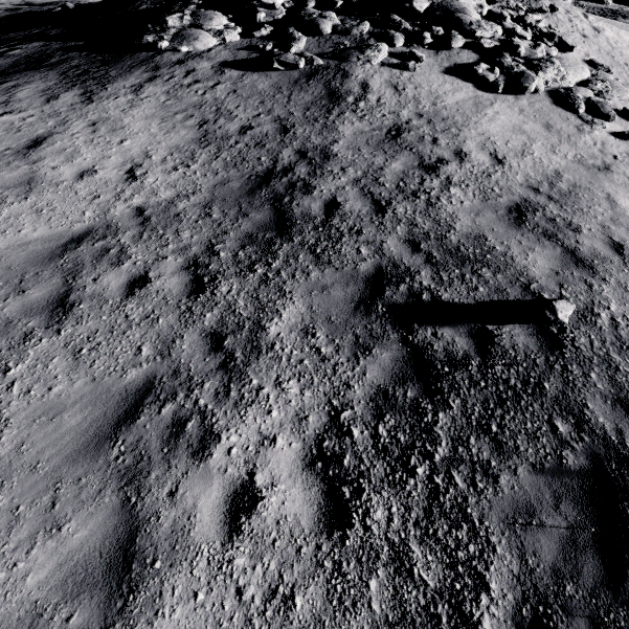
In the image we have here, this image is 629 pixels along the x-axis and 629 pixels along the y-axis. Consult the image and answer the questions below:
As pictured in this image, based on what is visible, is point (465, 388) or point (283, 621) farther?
point (465, 388)

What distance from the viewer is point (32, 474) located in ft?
12.5

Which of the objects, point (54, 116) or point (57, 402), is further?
point (54, 116)

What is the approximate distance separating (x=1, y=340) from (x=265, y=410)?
164 inches

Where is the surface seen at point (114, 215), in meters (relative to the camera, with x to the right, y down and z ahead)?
(-4.24, -2.11, 7.21)

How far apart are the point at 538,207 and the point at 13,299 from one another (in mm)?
10496

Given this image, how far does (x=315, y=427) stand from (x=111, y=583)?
2.44 m

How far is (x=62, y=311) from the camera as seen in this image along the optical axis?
544 centimetres

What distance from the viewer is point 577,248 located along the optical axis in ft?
21.6

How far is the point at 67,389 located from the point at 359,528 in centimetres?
413

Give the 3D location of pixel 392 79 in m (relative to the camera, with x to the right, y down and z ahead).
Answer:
(2.59, -7.75, 11.08)

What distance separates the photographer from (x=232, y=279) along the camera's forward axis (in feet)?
19.7

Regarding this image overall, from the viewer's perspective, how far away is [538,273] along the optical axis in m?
6.03

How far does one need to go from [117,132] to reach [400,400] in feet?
32.3

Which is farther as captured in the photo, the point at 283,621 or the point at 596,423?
the point at 596,423

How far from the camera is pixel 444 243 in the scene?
663 cm

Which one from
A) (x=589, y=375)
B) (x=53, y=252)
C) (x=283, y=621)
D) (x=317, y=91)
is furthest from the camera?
(x=317, y=91)

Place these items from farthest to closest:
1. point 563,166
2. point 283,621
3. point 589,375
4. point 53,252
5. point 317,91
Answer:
point 317,91 > point 563,166 > point 53,252 > point 589,375 > point 283,621

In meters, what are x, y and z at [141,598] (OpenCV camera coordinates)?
(-1.56, 2.57, 3.03)

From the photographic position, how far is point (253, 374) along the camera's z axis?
184 inches

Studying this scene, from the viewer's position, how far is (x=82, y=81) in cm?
1080

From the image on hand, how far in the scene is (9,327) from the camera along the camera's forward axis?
17.1 ft

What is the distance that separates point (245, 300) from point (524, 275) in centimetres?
501
